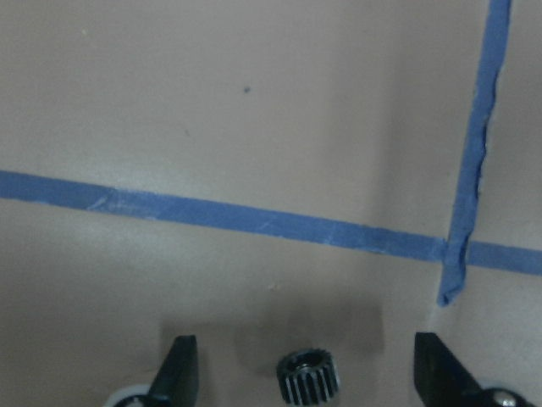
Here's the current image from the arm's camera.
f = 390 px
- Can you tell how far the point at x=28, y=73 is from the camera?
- It's roughly 14.4 centimetres from the lens.
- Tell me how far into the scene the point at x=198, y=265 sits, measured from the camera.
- Maybe 15.2 centimetres.
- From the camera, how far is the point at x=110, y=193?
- Maybe 14.8 centimetres.
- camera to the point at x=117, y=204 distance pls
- It's 14.9 centimetres away.
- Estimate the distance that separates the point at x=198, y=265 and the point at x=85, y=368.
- Roughly 5.9 centimetres in a straight line.
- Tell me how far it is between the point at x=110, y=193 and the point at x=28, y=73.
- Estimated: 5.3 centimetres.
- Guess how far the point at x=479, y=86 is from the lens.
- Maybe 15.4 centimetres.
